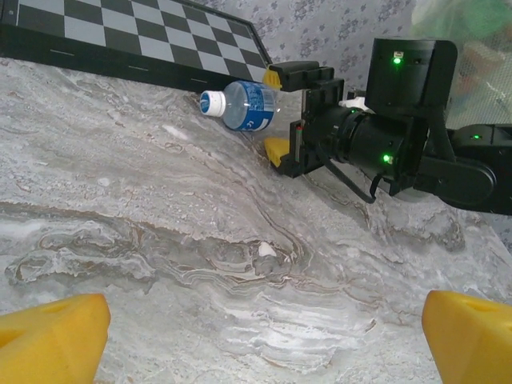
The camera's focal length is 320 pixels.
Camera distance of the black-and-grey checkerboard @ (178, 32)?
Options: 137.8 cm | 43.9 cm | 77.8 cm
43.9 cm
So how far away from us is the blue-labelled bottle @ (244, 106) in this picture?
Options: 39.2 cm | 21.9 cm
39.2 cm
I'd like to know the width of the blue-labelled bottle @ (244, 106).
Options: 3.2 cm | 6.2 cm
6.2 cm
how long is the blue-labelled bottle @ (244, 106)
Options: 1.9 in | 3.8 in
3.8 in
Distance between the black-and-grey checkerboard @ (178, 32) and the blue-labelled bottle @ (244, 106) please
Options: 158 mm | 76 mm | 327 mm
158 mm
